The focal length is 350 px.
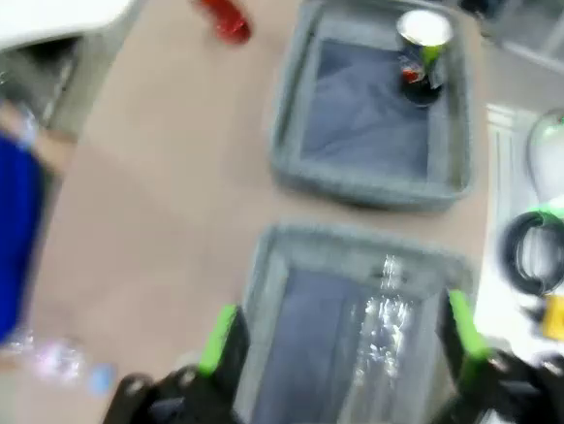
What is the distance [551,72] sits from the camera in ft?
4.48

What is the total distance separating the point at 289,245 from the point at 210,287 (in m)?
0.11

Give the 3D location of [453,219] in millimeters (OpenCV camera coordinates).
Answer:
(216, 10, 408)

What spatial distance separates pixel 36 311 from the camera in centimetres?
40.2

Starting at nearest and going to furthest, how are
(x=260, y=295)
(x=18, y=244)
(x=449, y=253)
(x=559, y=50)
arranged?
(x=449, y=253) → (x=260, y=295) → (x=18, y=244) → (x=559, y=50)

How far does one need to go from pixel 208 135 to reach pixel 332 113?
0.17m

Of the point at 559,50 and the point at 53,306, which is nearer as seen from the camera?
the point at 53,306

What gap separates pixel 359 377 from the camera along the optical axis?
35.3cm

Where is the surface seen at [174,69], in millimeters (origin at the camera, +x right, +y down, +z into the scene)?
(-162, -216, 486)

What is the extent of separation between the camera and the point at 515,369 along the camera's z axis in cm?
7.7

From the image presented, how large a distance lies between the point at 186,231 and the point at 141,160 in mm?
124

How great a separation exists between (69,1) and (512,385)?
0.96 meters

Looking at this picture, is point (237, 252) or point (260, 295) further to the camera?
point (237, 252)

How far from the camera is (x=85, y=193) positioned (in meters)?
0.44

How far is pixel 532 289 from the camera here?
48.6cm

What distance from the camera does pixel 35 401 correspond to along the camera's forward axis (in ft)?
1.20

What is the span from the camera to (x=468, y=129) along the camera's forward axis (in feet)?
1.15

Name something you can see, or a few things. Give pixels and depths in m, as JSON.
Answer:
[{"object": "Can basket", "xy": [289, 145], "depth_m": 0.424}, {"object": "dark can", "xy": [420, 56], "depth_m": 0.339}]
